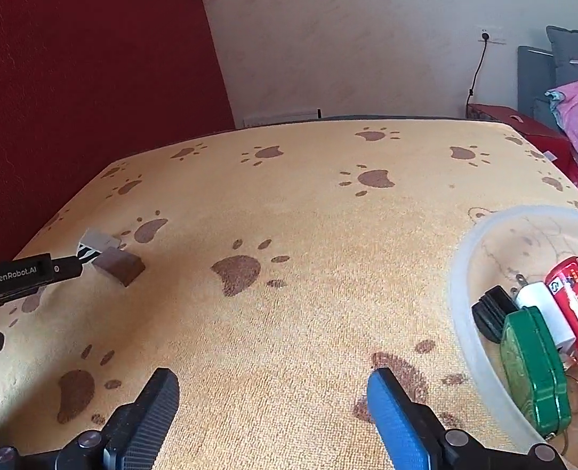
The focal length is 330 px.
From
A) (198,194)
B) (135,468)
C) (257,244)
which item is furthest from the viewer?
(198,194)

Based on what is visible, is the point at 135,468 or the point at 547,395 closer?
the point at 135,468

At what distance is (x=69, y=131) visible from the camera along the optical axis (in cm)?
52.9

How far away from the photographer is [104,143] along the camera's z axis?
25.22 inches

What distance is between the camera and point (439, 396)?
0.143m

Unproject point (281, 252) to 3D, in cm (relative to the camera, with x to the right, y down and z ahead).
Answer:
(-0.6, 1.4, 26.1)

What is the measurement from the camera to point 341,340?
0.605 ft

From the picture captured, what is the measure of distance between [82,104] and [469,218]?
0.721 m

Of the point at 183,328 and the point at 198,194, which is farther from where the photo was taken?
the point at 198,194

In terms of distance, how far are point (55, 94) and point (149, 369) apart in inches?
23.86

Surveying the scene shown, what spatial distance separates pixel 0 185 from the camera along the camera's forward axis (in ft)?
1.195

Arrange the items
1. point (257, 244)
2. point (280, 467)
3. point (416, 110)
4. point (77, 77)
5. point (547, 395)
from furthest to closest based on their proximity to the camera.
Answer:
point (416, 110), point (77, 77), point (257, 244), point (280, 467), point (547, 395)

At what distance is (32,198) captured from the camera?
432 mm

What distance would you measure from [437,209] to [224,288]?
197mm

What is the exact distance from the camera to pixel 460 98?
142.0 centimetres

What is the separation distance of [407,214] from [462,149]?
0.191 meters

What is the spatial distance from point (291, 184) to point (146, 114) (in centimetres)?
68.9

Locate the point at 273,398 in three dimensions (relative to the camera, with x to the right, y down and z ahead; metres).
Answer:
(-0.008, 0.087, 0.160)

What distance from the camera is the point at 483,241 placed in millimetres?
234

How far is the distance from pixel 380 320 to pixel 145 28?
1.070 meters

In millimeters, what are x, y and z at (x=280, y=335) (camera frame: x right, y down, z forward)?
(-5, 61, 195)

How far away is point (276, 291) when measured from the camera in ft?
0.744
